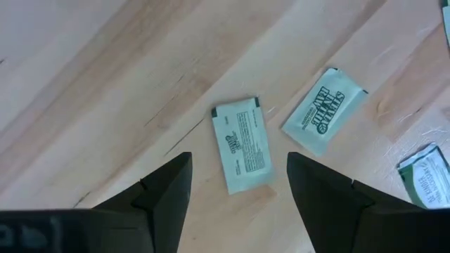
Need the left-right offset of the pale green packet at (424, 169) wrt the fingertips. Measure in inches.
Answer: It's 6.1 in right.
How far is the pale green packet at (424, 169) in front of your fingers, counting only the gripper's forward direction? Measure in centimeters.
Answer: Around 6.7 cm to go.
